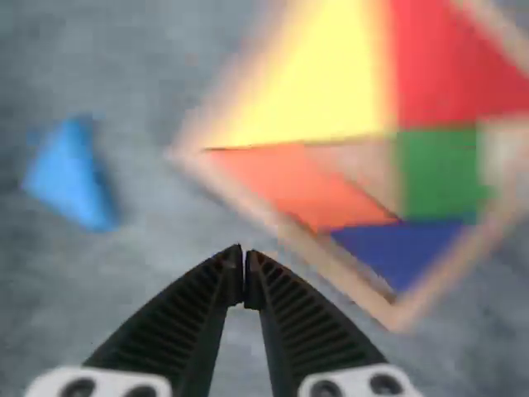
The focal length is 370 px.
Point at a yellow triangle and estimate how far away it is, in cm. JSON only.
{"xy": [322, 91], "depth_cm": 14.5}
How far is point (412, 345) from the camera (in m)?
0.178
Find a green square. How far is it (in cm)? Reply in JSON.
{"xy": [438, 169], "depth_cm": 15.4}
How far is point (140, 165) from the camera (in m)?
0.163
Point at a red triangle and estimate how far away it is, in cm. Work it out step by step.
Location: (446, 59)
Edge pixels: (397, 64), (504, 55)
Size in the image = sqrt((504 - 397)**2 + (64 - 55)**2) = 107 px
Actual size ~ 4.0 cm
Distance from the camera = focal length * actual size / size in the image = 370 * 4.0 / 107 = 13.8 cm
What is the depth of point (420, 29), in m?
0.142
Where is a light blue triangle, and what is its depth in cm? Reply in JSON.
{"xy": [65, 174], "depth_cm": 15.4}
